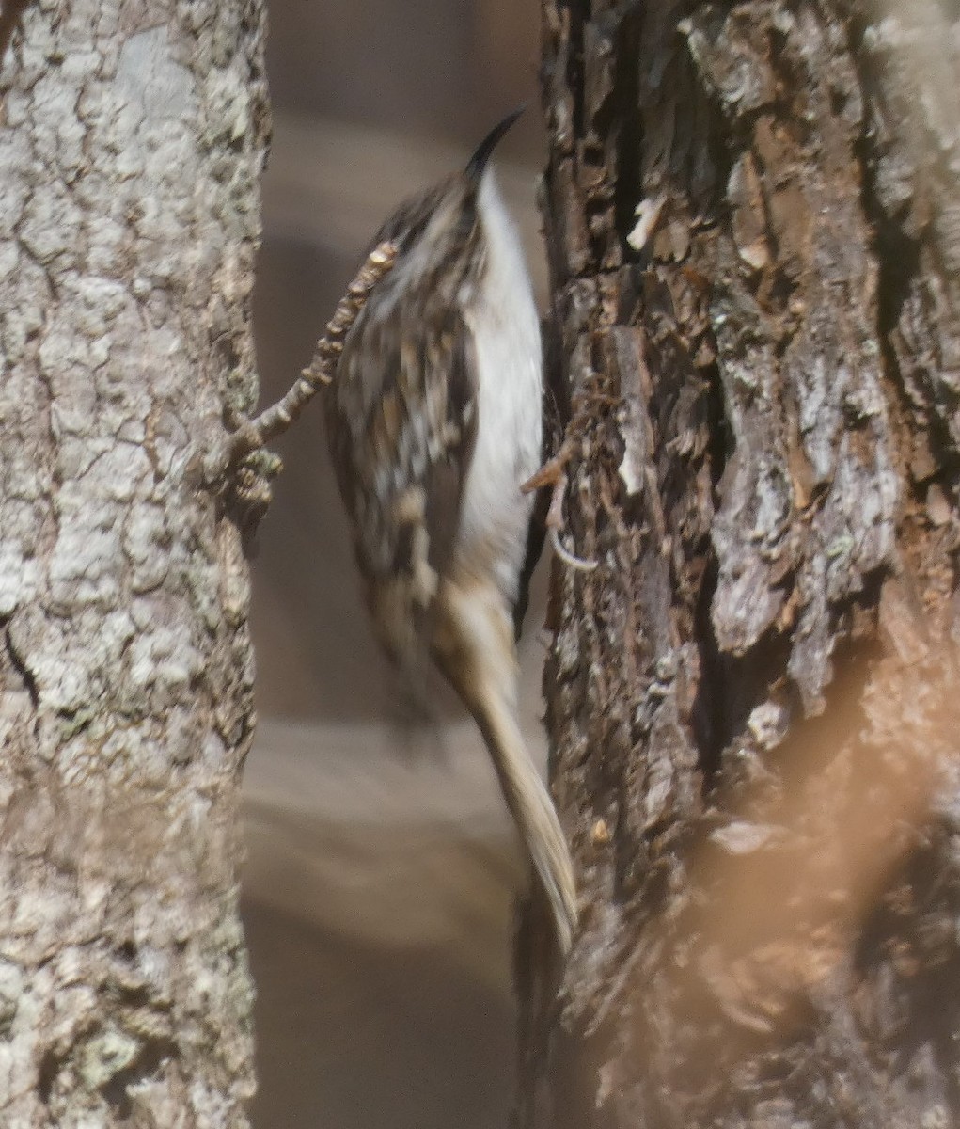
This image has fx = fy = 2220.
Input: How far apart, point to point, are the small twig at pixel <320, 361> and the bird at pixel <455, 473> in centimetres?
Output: 4.2 cm.
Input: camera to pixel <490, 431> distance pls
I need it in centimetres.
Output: 32.8 cm.
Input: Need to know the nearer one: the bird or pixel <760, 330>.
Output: Pixel <760, 330>.
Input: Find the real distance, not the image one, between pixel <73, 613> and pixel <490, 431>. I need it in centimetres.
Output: 7.5 cm.
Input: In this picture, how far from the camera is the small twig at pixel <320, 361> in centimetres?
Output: 29.9 cm.
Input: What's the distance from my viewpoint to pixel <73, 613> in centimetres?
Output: 28.2 cm.
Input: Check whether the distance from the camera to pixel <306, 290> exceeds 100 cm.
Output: Nope.
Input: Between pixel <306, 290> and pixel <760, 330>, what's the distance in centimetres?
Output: 18.5 cm.
